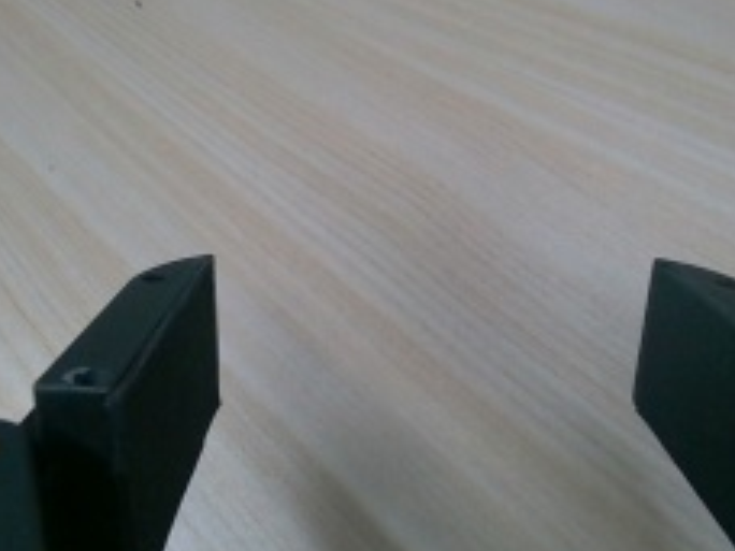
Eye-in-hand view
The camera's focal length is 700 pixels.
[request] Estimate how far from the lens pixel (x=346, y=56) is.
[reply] Estimated at 17.3 cm.
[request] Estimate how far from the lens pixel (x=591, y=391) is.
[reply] Estimated at 11.8 cm.
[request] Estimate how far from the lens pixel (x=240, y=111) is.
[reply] Estimated at 16.9 cm.
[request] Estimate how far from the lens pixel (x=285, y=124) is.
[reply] Estimated at 16.4 cm.
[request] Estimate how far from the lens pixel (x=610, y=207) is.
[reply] Estimated at 13.6 cm.
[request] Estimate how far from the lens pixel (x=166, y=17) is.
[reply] Estimated at 19.5 cm.
